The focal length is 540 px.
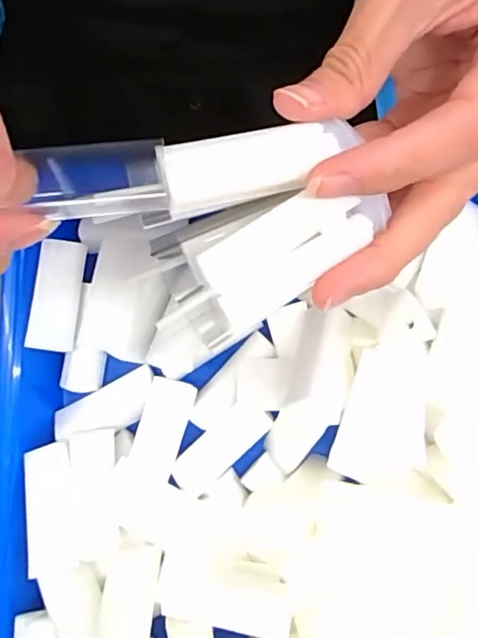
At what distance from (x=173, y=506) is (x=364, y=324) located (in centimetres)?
10.8

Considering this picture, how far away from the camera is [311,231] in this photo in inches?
5.56

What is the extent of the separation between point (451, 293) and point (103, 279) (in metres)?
0.143

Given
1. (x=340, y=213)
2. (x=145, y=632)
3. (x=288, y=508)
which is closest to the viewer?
(x=340, y=213)

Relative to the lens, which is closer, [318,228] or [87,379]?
[318,228]

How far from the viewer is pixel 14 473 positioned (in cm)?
22.4

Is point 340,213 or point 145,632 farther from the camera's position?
point 145,632

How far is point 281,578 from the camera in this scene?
0.696 ft

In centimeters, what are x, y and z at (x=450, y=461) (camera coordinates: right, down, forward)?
(7.9, 5.3, 20.5)

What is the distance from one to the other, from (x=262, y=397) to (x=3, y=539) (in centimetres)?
11.5

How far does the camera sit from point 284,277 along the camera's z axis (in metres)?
0.144

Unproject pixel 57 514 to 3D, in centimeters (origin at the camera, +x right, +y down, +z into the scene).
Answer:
(-7.0, 7.6, 22.2)

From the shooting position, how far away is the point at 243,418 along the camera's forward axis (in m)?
0.228

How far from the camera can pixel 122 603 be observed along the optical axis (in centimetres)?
20.9

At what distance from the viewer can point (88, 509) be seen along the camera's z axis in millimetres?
226

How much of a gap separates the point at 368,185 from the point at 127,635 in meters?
0.174

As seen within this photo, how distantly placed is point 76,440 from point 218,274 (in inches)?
4.85

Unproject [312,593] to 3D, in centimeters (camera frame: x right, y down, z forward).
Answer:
(2.7, 9.9, 20.5)

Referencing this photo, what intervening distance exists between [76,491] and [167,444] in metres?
0.041

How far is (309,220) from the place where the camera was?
0.459 feet

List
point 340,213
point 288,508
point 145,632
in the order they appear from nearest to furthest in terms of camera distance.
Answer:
1. point 340,213
2. point 145,632
3. point 288,508

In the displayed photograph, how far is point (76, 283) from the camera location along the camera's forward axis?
0.229 m

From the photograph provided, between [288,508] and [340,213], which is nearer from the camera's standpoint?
[340,213]
